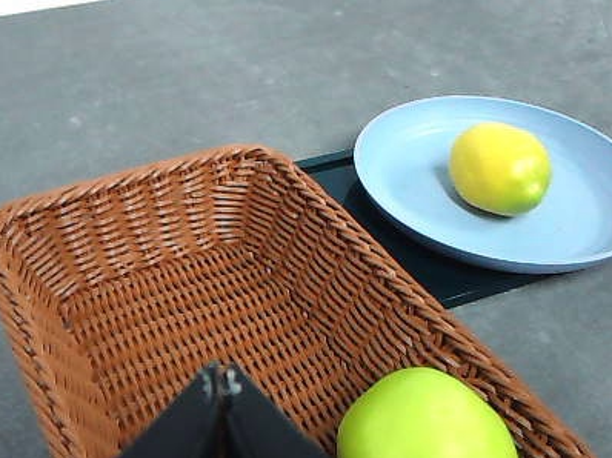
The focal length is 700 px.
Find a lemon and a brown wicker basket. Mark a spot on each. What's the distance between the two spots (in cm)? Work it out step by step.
Lemon: pixel (497, 160), depth ≈ 45.6 cm
Brown wicker basket: pixel (133, 277), depth ≈ 42.4 cm
Gap in the image plane ≈ 24.5 cm
Depth gap = 45.6 − 42.4 = 3.2 cm
Total distance = √(gap in the image plane² + depth gap²) = √(24.5² + 3.2²) = 24.7 cm
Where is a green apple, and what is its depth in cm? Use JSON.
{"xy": [419, 438], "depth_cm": 26.4}
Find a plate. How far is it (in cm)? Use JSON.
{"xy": [597, 211], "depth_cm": 48.5}
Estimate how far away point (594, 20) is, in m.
0.74
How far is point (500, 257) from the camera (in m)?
0.42
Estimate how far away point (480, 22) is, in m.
0.73
